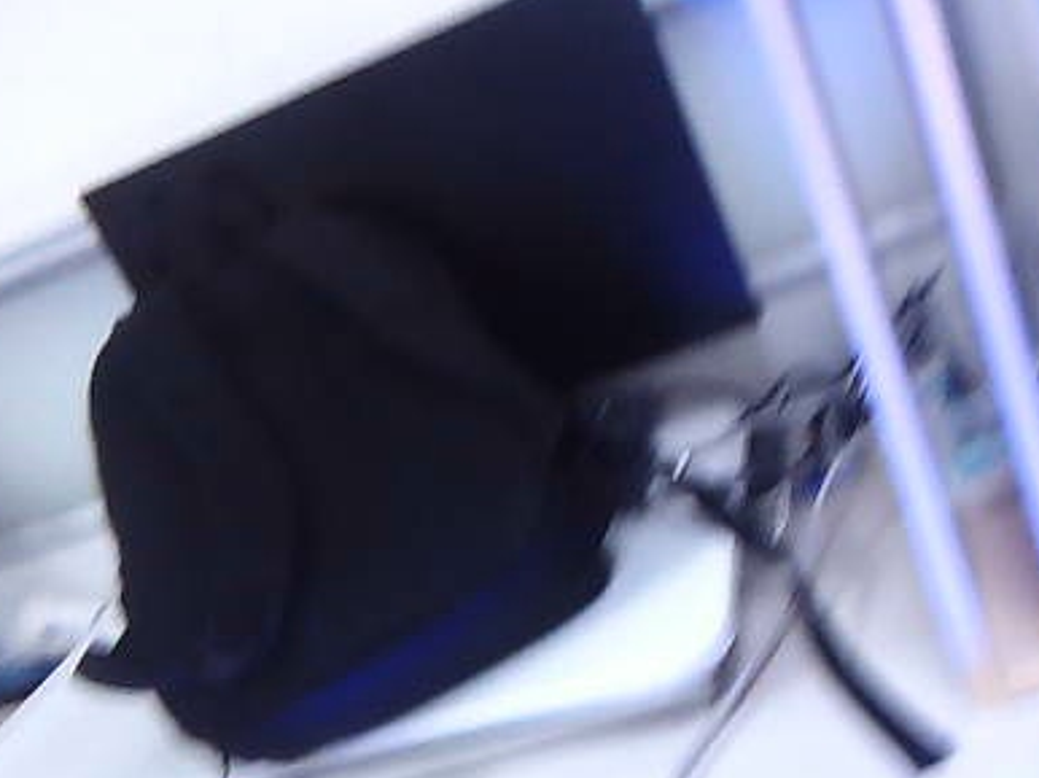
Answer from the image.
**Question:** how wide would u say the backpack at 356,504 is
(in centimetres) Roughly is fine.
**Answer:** 32 cm

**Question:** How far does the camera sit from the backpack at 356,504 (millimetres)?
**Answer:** 872 mm

